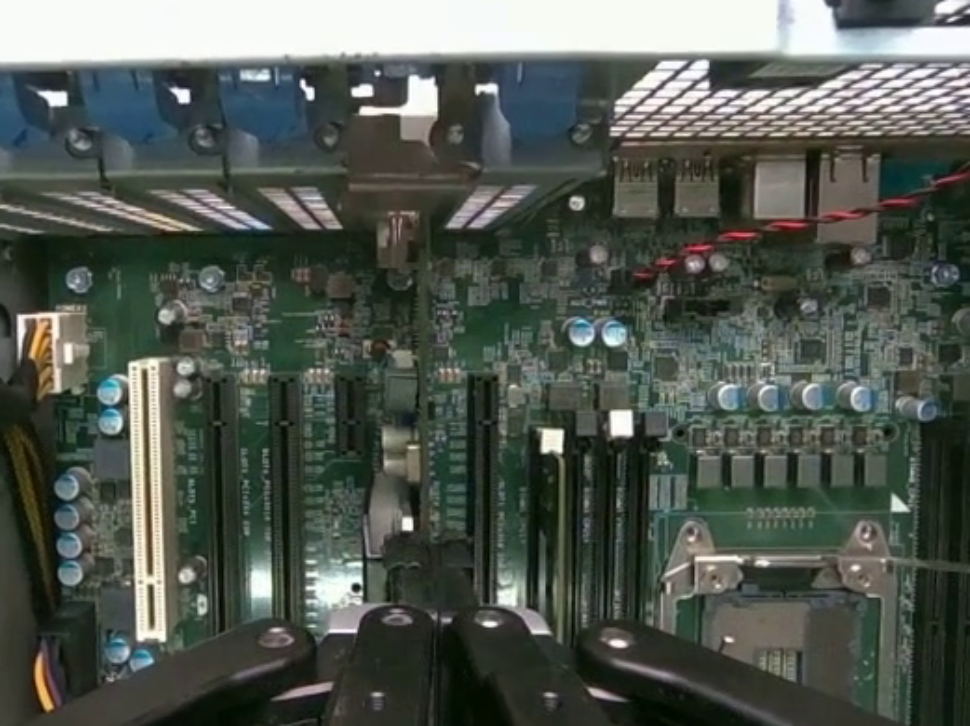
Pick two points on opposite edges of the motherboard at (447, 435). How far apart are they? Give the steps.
Actual size ≈ 27.7 cm
Edge pixels: (57, 416), (929, 459)
Size in pixels = √((929 − 57)² + (459 − 416)²) = 873 px
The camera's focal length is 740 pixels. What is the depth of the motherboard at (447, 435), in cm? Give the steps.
Depth = focal length × actual size / size in pixels = 740 × 27.7 / 873 = 23.5 cm
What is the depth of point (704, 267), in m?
0.22
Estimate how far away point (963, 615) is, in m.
0.23
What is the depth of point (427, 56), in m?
0.08
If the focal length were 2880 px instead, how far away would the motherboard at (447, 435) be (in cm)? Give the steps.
Depth = focal length × actual size / size in pixels = 2880 × 27.7 / 873 = 91.4 cm
